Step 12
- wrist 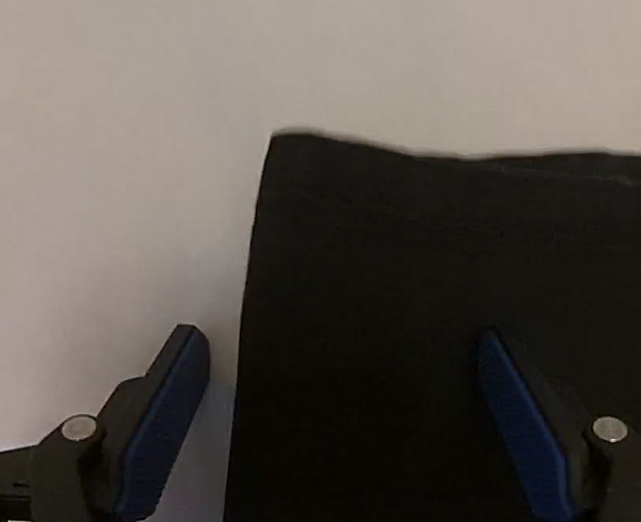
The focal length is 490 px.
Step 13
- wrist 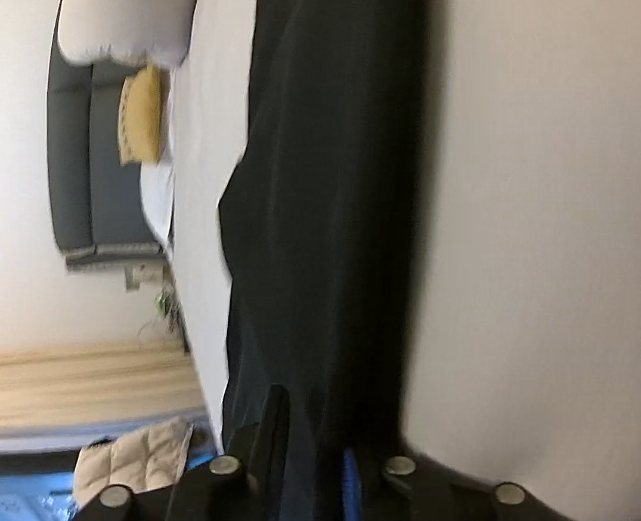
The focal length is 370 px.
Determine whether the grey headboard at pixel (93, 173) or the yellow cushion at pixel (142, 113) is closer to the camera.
yellow cushion

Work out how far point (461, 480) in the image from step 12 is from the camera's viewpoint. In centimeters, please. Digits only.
10.8

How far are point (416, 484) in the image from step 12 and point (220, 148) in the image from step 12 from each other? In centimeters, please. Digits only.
10.3

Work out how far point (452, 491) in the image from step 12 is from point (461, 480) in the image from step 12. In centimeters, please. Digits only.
0.4

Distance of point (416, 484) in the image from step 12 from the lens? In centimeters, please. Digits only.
10.8

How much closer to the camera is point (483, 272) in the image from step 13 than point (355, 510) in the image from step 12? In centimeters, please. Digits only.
2.6

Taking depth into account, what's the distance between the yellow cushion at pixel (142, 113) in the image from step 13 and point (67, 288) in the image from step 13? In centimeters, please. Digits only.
131.1

